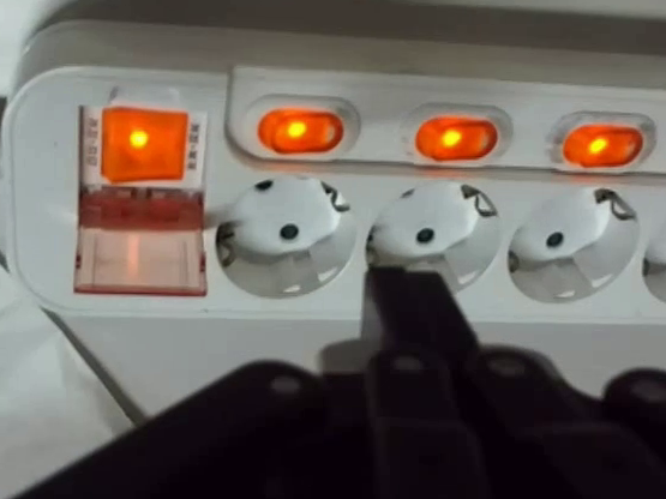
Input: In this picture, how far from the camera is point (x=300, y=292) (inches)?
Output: It's roughly 9.9 in from the lens.
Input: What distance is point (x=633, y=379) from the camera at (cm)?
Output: 12.8 cm.
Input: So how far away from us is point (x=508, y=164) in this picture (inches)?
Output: The camera is 9.6 in from point (x=508, y=164).
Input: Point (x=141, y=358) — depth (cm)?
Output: Point (x=141, y=358) sits about 30.5 cm away.
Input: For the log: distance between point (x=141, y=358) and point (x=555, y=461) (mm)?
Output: Roughly 223 mm.
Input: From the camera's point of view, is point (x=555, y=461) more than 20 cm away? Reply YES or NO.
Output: NO
